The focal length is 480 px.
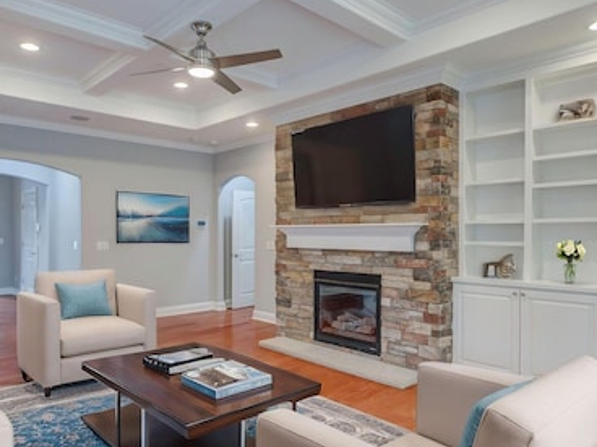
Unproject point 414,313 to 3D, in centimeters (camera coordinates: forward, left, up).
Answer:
(421, -100, -79)

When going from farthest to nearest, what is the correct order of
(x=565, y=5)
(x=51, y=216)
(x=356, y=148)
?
1. (x=51, y=216)
2. (x=356, y=148)
3. (x=565, y=5)

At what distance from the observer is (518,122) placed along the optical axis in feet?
13.7

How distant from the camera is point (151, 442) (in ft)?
8.44

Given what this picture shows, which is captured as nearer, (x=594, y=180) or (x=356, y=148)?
(x=594, y=180)

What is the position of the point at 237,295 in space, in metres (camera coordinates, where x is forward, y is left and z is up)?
(7.67, 1.00, -1.18)

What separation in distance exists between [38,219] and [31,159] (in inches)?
125

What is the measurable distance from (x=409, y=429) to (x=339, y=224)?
2.21 metres

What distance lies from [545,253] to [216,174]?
4830 millimetres

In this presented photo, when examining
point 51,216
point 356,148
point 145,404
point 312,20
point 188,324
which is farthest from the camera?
point 51,216

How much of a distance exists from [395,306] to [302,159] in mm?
1834

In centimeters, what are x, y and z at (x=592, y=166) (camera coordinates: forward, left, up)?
(377, -221, 42)

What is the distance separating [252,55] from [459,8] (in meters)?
1.58

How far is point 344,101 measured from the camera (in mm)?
4751

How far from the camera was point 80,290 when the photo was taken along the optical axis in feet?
12.9

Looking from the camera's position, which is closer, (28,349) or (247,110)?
(28,349)

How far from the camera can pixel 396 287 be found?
171 inches

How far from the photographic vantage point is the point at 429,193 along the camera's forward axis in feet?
13.6

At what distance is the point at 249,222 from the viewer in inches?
312

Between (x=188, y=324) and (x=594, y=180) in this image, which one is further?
(x=188, y=324)

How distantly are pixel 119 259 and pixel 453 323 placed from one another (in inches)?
171

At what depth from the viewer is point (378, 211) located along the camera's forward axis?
14.9ft

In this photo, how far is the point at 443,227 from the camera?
4081mm
